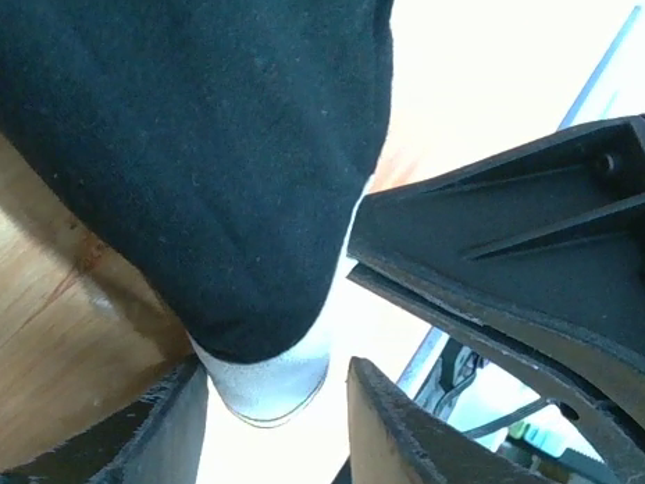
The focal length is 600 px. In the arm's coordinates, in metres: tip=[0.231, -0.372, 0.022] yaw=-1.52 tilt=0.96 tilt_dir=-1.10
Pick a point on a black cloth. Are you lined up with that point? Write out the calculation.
Black cloth: at (178, 77)
Going straight down, the gripper lands at: (272, 368)
Offset right in the image ≈ -0.027 m
Offset up in the image ≈ 0.073 m
Image right, in the arm's axes = (cos(yaw), sin(yaw)) = (cos(-1.52), sin(-1.52)) = (0.051, -0.999)
Image up, in the arm's axes = (-sin(yaw), cos(yaw)) = (0.999, 0.051)
Move = offset right × image right + offset up × image up = -0.027 × (0.051, -0.999) + 0.073 × (0.999, 0.051) = (0.072, 0.031) m
New position = tip + move = (0.231, -0.372) + (0.072, 0.031) = (0.303, -0.341) m
Length of the move = √(0.072² + 0.031²) = 0.078 m
Lined up (within 0.02 m)? 0.078 ≥ 0.02, so no
